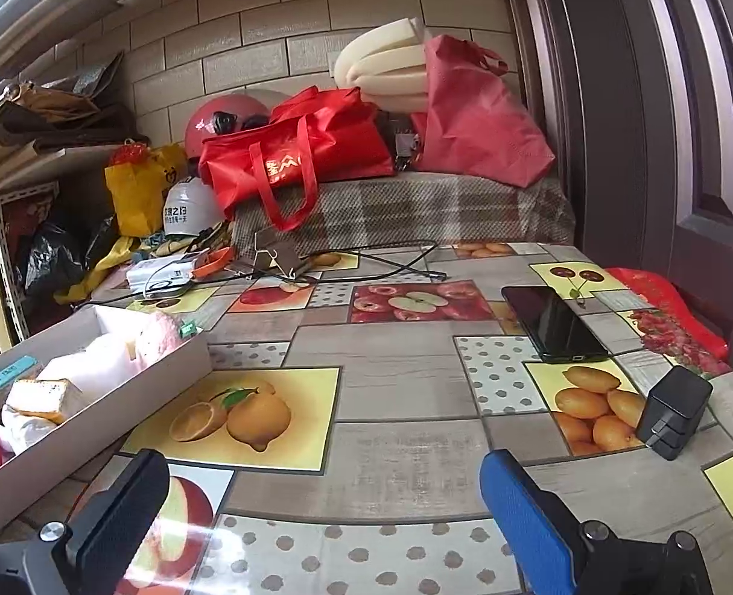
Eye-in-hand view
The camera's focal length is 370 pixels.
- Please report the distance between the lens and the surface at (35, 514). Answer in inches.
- About 5.6in.
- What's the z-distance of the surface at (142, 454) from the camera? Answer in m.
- Roughly 0.089m.
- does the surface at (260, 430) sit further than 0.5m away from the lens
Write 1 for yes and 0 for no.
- 0
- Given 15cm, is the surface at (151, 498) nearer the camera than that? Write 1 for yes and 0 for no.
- 1
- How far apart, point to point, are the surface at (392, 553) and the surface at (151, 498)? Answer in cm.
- The distance is about 12.3cm.
